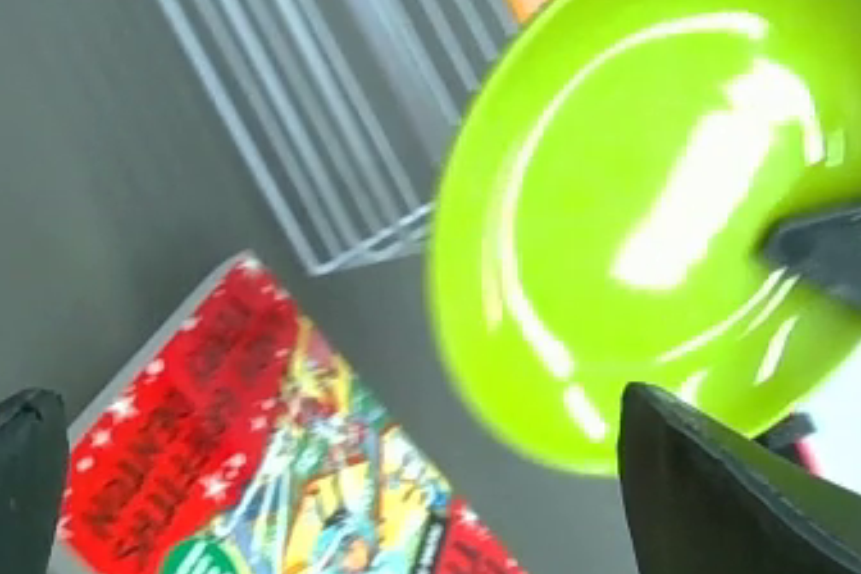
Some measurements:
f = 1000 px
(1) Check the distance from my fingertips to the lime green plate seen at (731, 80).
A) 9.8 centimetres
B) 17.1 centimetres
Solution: B) 17.1 centimetres
